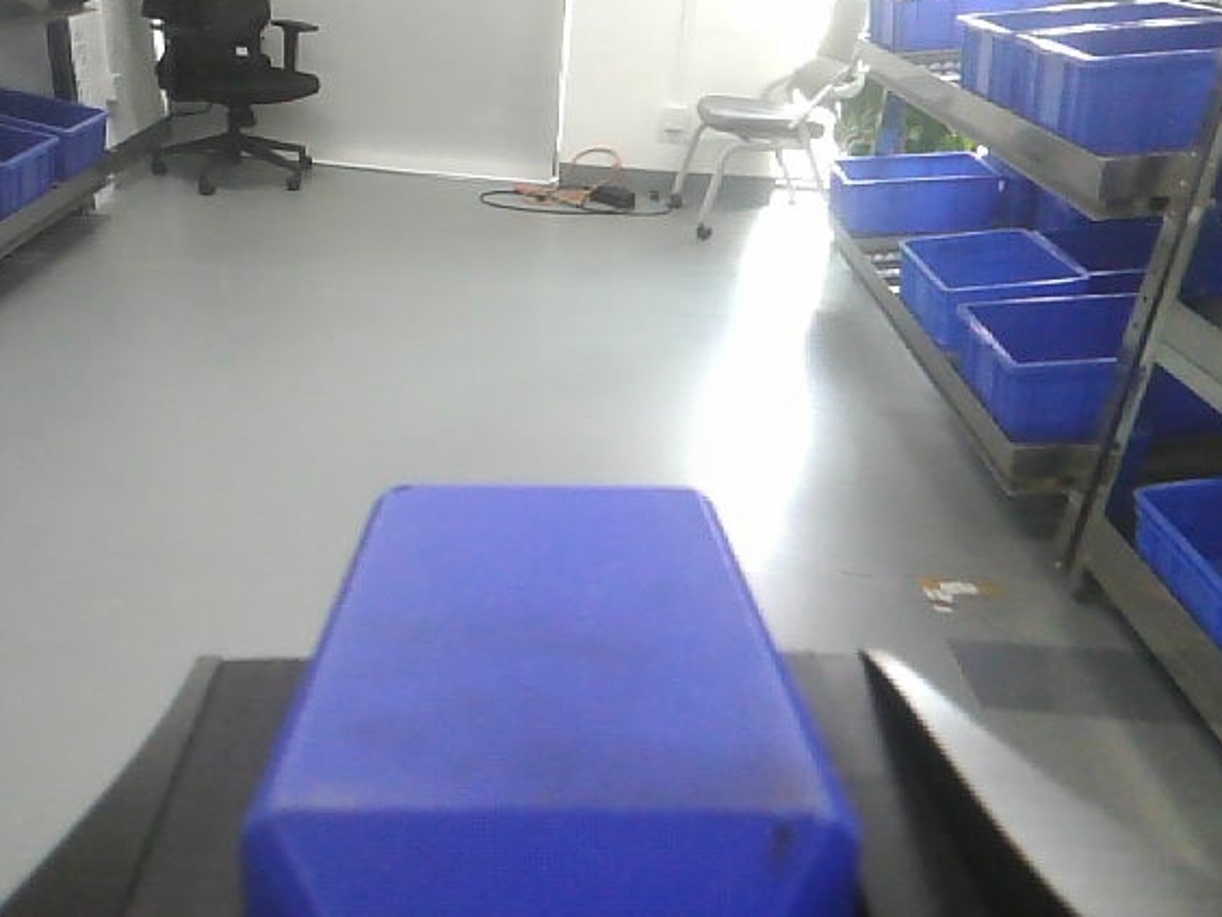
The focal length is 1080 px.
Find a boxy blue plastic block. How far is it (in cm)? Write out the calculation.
Location: (549, 775)
Endpoints: (280, 739), (817, 739)
Size in the image = 817 - 280 = 537 px
Actual size ≈ 3.8 cm
Depth = focal length · actual size / size in the image = 1080 · 3.8 / 537 = 7.6 cm
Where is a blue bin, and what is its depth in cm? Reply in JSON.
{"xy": [1006, 263], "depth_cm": 254.3}
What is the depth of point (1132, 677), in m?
1.75
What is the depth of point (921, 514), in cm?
223.5
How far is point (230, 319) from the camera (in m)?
2.94
